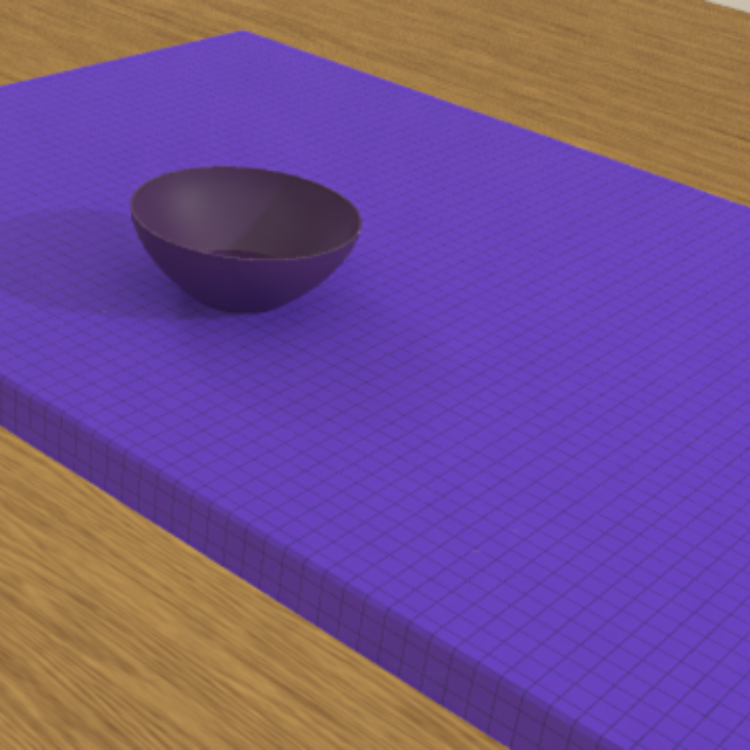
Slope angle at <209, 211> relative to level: 54°
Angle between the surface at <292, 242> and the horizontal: 48°
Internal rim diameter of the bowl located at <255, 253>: 4.8 inches
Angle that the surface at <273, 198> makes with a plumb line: 27°
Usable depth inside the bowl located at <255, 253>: 1.6 inches
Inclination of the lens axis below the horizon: 29°
